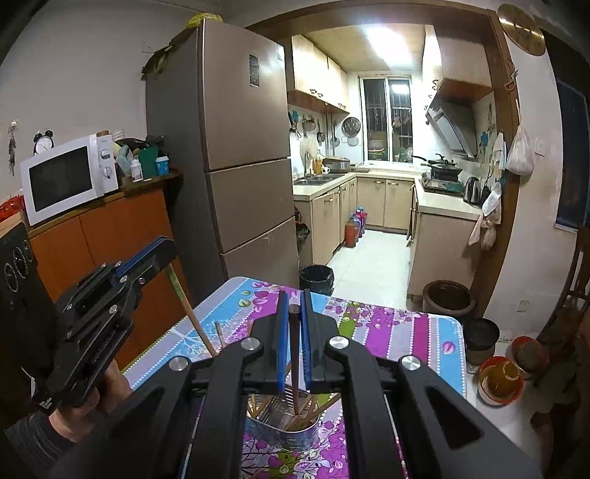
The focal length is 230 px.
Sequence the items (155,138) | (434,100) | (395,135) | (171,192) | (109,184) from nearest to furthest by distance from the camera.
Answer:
(109,184) < (155,138) < (171,192) < (434,100) < (395,135)

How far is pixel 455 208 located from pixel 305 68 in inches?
66.93

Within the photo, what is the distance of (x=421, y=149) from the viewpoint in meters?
2.746

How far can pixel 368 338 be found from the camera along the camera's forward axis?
1.687ft

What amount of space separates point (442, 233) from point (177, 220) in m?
1.613

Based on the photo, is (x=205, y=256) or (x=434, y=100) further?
(x=434, y=100)

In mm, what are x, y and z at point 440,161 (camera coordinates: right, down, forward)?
(1454, -791, 1892)

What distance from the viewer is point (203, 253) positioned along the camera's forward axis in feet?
3.392

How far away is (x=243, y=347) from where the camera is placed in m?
0.074

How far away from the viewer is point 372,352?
0.471 meters

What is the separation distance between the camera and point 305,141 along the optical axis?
8.666 feet

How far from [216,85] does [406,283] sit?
2027 mm

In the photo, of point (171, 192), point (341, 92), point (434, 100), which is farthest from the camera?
point (341, 92)

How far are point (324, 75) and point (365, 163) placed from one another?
1.536 m

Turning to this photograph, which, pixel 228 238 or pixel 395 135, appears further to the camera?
pixel 395 135

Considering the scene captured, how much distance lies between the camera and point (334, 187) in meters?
2.180

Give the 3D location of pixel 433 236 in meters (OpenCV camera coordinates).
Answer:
(0.935, -0.024, 1.365)

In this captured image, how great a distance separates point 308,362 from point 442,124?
2645 mm

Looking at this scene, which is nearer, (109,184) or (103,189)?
(103,189)

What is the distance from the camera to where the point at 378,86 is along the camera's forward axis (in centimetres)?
269.6

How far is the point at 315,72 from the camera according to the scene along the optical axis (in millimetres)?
1858

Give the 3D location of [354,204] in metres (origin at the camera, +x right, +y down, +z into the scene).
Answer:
(0.769, -0.458, 2.897)

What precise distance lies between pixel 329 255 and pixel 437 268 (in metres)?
1.109
